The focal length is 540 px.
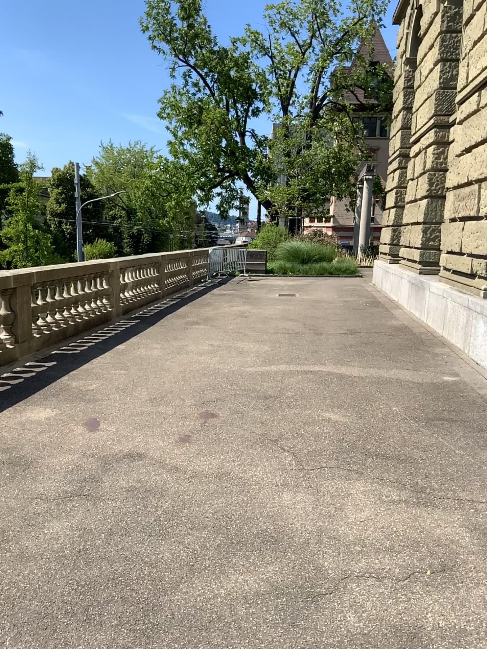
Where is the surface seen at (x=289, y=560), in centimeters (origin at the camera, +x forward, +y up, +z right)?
(256, -115, 22)

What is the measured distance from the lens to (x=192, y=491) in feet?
10.6

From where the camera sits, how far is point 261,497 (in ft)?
10.4

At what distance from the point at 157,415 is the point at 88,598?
2.38 metres

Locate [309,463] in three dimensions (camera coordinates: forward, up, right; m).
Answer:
(3.60, -0.98, 0.45)

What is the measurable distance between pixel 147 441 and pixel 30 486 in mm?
880

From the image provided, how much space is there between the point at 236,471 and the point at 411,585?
139cm

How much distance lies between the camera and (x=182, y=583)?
2.39 metres

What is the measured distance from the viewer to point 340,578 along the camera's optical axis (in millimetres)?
2424

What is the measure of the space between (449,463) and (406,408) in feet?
3.74

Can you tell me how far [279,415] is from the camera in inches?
181

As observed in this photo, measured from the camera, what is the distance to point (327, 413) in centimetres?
461

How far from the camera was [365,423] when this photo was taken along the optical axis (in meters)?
4.35

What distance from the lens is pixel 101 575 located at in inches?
96.9

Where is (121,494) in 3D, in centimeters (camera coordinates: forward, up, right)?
(322, -106, -72)

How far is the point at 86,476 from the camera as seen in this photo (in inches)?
138

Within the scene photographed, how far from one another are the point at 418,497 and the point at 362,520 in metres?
0.45
